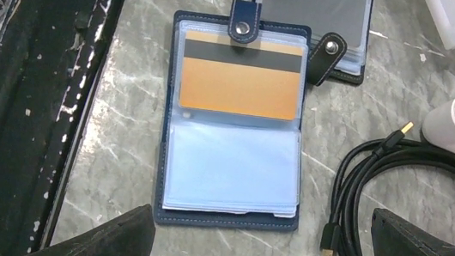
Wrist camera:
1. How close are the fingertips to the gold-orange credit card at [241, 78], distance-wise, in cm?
15.1 cm
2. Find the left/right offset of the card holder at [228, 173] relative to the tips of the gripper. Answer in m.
left 0.027 m
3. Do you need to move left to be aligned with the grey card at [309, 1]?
no
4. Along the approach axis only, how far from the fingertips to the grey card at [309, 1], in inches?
8.6 in
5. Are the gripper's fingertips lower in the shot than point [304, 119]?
yes
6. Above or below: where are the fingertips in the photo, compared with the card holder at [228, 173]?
below
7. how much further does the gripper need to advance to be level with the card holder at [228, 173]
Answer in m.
0.089 m
